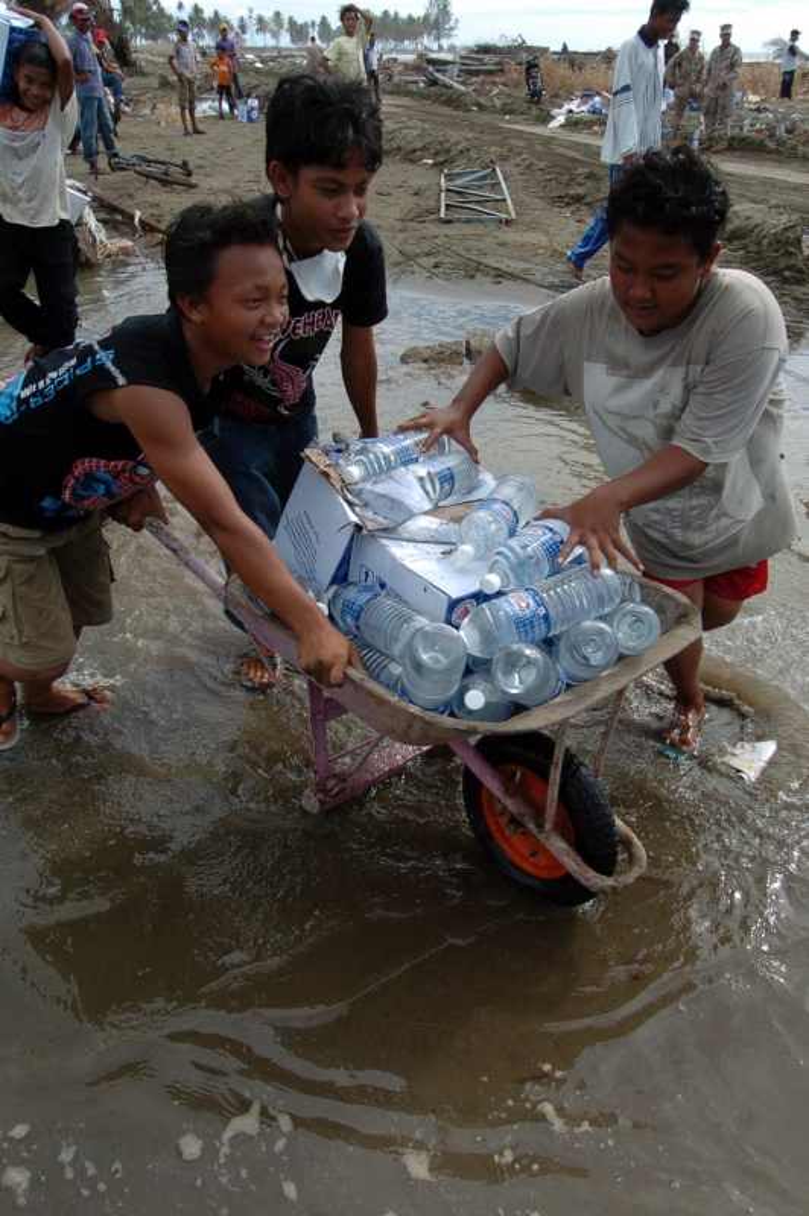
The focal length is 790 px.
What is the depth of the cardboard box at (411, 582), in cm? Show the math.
Opposite edges: (354, 539), (482, 601)
True span ≈ 37.2 cm
Span in the image = √((482 - 354)² + (601 - 539)²) = 142 px
Distance = focal length · true span / span in the image = 790 · 37.2 / 142 = 207.0 cm
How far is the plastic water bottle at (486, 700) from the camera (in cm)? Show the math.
Opposite edges: (451, 704), (514, 704)
True span ≈ 15.6 cm
Span in the image = 514 - 451 = 63 px
Distance = focal length · true span / span in the image = 790 · 15.6 / 63 = 195.6 cm
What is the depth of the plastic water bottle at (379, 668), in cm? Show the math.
Opposite edges: (357, 643), (399, 695)
True span ≈ 17.8 cm
Span in the image = √((399 - 357)² + (695 - 643)²) = 67 px
Distance = focal length · true span / span in the image = 790 · 17.8 / 67 = 209.9 cm
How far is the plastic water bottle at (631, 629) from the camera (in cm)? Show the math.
Opposite edges: (621, 603), (646, 651)
True span ≈ 13.9 cm
Span in the image = √((646 - 621)² + (651 - 603)²) = 54 px
Distance = focal length · true span / span in the image = 790 · 13.9 / 54 = 203.4 cm
